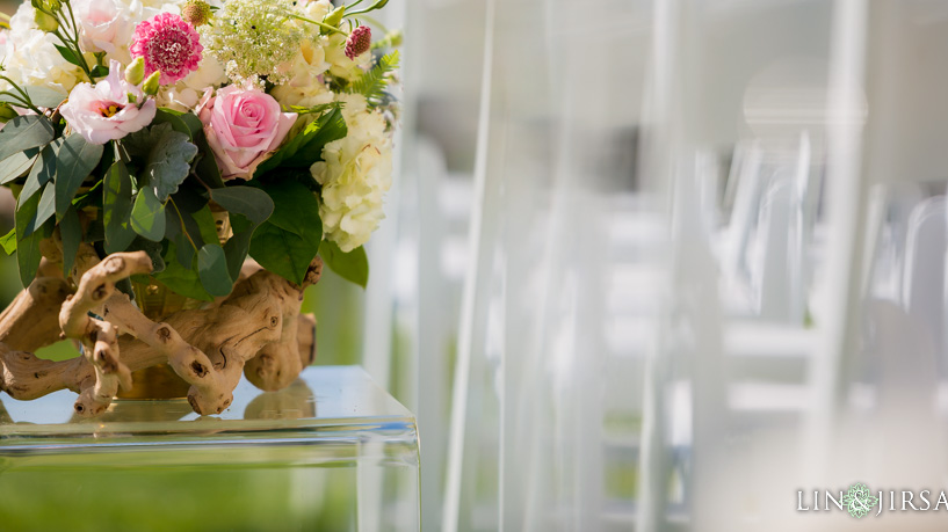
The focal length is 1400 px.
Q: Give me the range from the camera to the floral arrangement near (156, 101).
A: 954 mm
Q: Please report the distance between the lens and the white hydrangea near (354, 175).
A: 973 mm
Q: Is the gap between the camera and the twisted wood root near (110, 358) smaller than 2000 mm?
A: yep
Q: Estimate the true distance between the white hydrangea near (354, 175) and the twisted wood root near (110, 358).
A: 206 mm
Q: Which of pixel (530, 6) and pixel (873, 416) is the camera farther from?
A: pixel (530, 6)
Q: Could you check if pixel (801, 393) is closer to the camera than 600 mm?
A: nope
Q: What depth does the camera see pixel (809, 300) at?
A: 1002 mm
